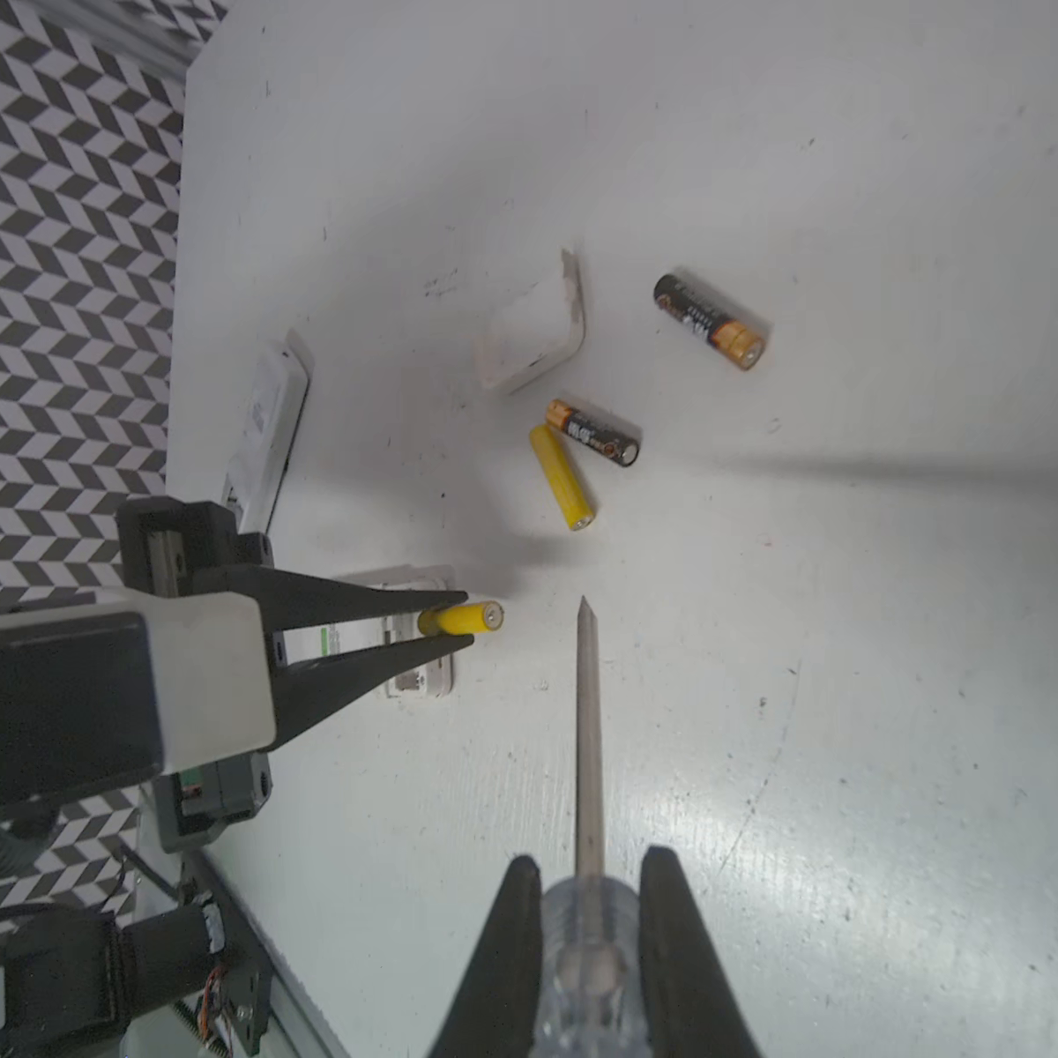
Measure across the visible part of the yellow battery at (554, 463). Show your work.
Actual size ≈ 4.3 cm
Opposite edges: (538, 426), (583, 527)
Size in the image = √((583 - 538)² + (527 - 426)²) = 111 px
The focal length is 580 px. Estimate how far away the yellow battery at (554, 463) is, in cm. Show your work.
Distance from the camera = focal length × actual size / size in the image = 580 × 4.3 / 111 = 22.5 cm
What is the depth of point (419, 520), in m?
0.306
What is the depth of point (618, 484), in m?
0.218
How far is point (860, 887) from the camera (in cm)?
15.8
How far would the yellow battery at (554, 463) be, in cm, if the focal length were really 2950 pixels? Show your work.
Distance from the camera = focal length × actual size / size in the image = 2950 × 4.3 / 111 = 114.3 cm
